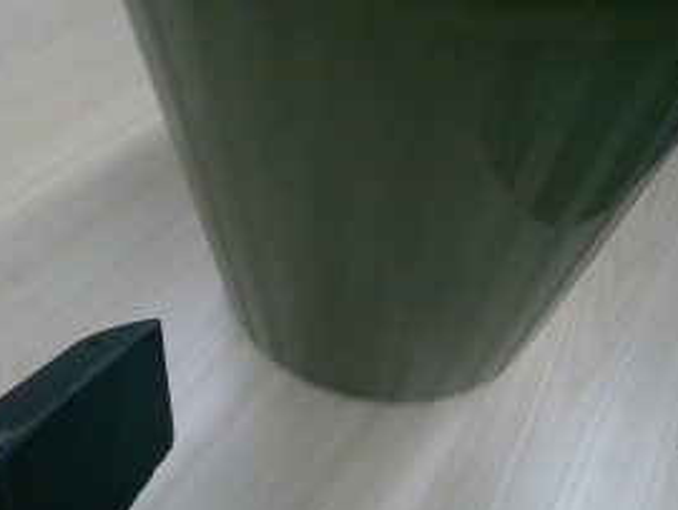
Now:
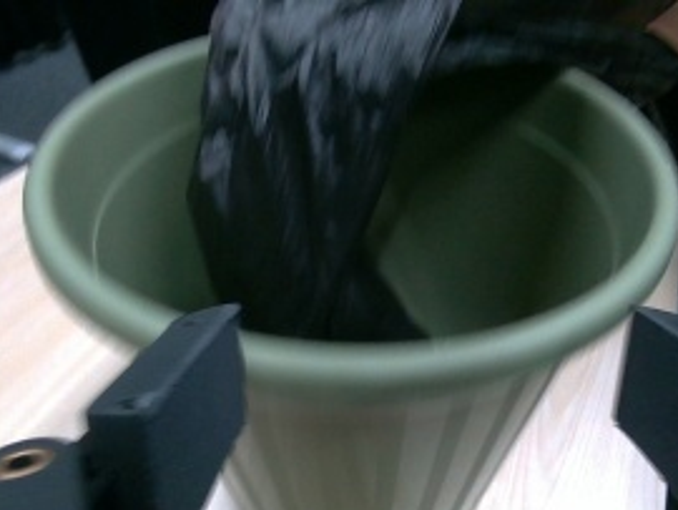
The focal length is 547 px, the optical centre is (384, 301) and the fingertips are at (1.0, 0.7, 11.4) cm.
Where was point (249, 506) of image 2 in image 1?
[237, 302]
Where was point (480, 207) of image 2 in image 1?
out of view
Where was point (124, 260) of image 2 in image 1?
out of view
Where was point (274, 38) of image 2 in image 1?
out of view
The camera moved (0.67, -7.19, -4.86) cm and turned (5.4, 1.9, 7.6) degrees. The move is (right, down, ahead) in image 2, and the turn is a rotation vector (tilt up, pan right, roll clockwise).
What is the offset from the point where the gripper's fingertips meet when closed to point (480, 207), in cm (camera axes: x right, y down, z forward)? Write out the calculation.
In image 1: out of view, so can't triangulate
Depth by eye ≈ 28.4 cm
Right of the camera = (x - centre x) · depth / focal length = (480 - 384) · 28.4 / 547 = 5.0 cm
Down from the camera = (y - centre y) · depth / focal length = (207 - 301) · 28.4 / 547 = -4.9 cm
From the fingertips = (right, down, depth) - fingertips = (5.0, -4.9, 28.4) - (1.0, 0.7, 11.4) = (4.0, -5.6, 17.0) cm
Would the fingertips close on that exact spot? no
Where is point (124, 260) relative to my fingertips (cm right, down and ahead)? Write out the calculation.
In image 1: out of view, so can't triangulate
Depth by eye ≈ 22.1 cm
Right of the camera = (x - centre x) · depth / focal length = (124 - 384) · 22.1 / 547 = -10.5 cm
Down from the camera = (y - centre y) · depth / focal length = (260 - 301) · 22.1 / 547 = -1.7 cm
From the fingertips = (right, down, depth) - fingertips = (-10.5, -1.7, 22.1) - (1.0, 0.7, 11.4) = (-11.5, -2.4, 10.7) cm
Would the fingertips close on that exact spot? no
